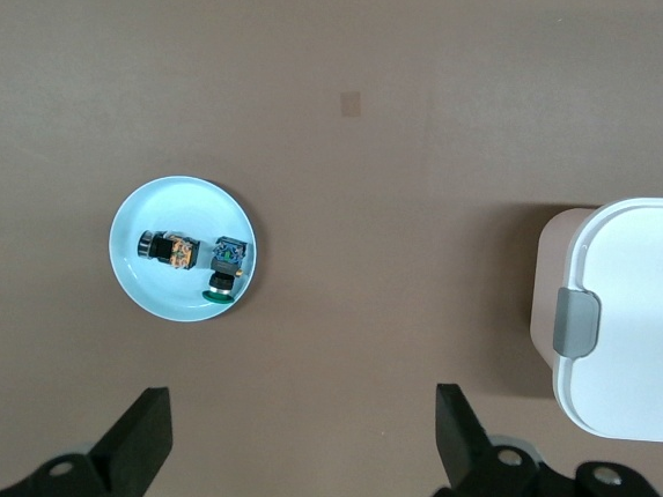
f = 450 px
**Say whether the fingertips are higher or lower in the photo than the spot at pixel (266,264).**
lower

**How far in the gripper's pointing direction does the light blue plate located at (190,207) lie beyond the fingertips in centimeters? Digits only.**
40.8

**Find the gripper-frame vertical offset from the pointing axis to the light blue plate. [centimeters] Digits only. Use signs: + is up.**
4.8

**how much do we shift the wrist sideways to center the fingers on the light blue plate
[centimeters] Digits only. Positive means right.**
-17.3

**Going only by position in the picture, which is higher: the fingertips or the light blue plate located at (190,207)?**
the light blue plate located at (190,207)

